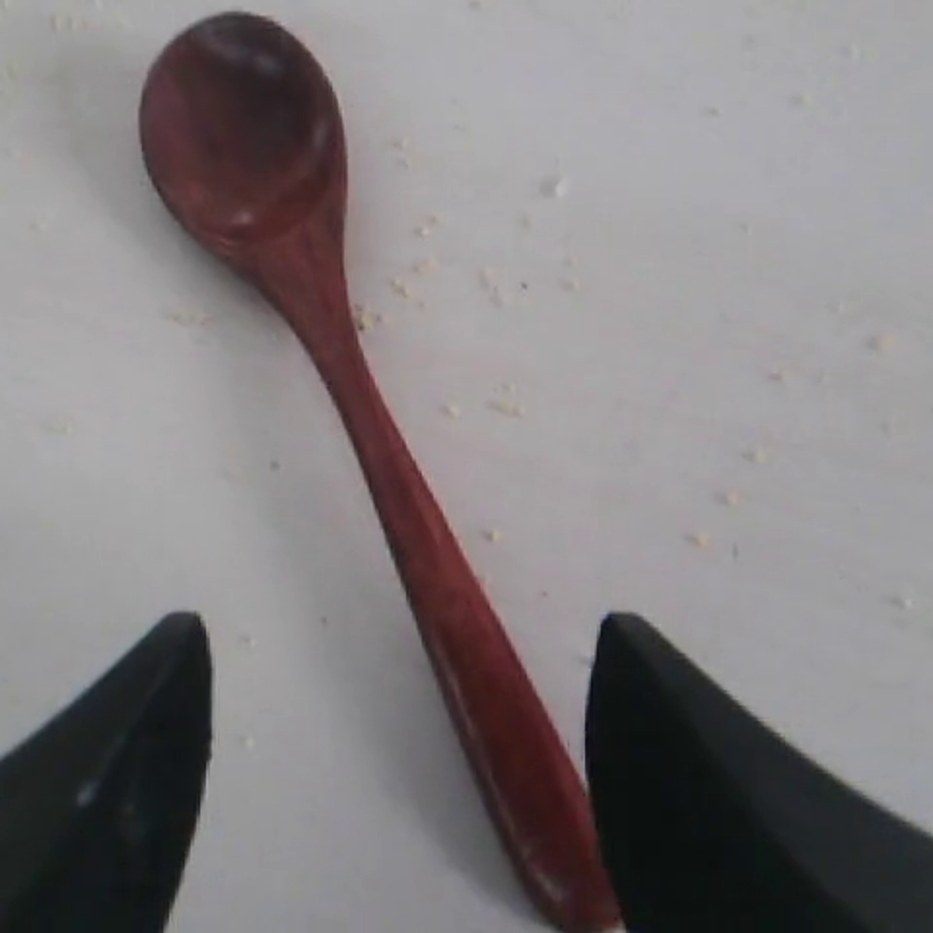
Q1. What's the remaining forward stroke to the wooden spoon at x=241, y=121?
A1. 10.5 centimeters.

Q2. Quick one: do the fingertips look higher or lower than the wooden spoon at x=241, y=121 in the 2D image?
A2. Lower.

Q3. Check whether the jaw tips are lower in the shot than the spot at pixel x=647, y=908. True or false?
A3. False.

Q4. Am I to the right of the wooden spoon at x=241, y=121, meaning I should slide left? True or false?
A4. True.

